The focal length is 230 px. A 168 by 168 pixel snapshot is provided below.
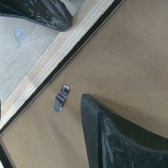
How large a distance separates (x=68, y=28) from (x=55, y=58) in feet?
0.075

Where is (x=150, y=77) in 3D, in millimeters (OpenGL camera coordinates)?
(35, 4, -134)

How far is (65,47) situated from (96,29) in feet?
0.075

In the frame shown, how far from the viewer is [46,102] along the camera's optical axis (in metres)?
0.176

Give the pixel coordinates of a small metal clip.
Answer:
[59, 98]

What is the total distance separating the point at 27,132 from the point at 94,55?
0.092 metres

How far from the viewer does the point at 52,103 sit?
0.568 ft

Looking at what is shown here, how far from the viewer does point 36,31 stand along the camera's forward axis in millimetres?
186

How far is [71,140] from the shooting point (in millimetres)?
168

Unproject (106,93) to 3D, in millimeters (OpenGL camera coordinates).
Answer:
(13, -6, -149)

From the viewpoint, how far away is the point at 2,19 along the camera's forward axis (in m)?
0.206

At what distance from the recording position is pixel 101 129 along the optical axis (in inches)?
4.04

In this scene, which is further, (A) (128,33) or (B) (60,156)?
(B) (60,156)

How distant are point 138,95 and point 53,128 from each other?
0.233 ft

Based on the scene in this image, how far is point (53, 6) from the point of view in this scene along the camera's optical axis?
118 mm

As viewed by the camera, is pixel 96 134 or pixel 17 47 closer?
pixel 96 134

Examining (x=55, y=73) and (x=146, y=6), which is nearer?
(x=146, y=6)

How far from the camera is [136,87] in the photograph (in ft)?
0.455
